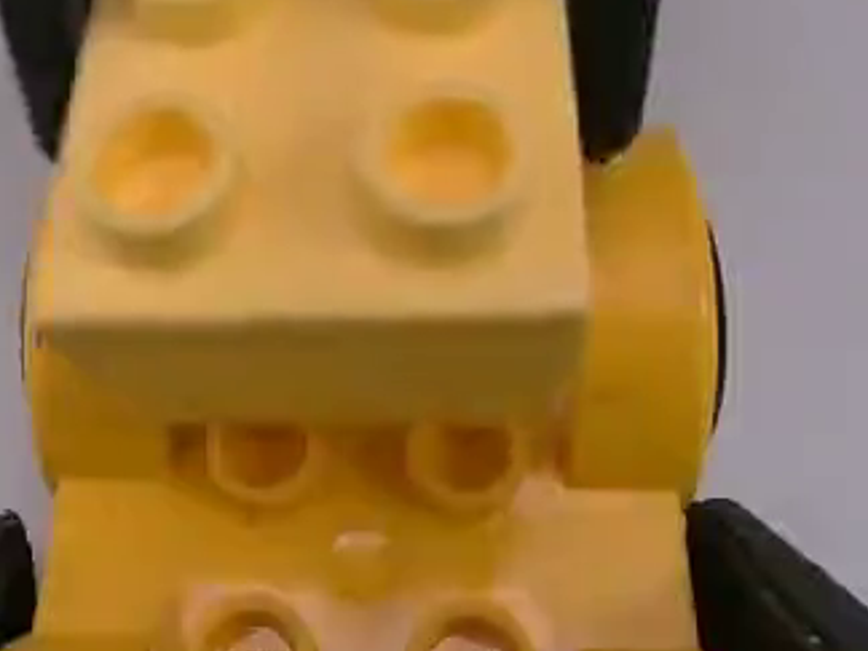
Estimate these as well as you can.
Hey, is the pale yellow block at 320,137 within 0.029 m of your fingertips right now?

no

